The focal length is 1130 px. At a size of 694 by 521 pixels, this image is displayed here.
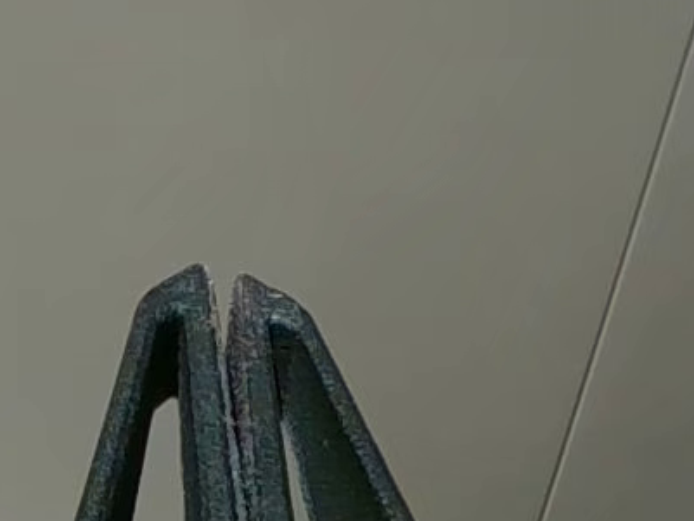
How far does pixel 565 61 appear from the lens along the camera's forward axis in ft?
1.114

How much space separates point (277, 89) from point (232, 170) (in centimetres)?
3.0

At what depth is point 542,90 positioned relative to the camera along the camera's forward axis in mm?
347

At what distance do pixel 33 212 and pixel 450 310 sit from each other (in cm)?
15.0

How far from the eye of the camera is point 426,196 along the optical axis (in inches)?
14.58

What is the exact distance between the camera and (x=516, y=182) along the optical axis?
0.368 m

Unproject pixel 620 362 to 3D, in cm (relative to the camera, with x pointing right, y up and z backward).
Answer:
(9.4, -3.7, -42.1)

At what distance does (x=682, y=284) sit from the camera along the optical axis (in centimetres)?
39.6

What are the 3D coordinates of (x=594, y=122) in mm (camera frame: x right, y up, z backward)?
(70, 40, -354)

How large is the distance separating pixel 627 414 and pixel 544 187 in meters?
0.114

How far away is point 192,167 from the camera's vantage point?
0.351m

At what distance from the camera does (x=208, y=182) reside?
1.166ft

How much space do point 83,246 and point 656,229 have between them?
0.180 meters

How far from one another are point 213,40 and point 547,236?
0.128 metres

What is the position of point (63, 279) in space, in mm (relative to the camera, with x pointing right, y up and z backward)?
(-91, -6, -352)

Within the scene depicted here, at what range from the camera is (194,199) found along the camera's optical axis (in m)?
0.358

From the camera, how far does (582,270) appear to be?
0.393 metres
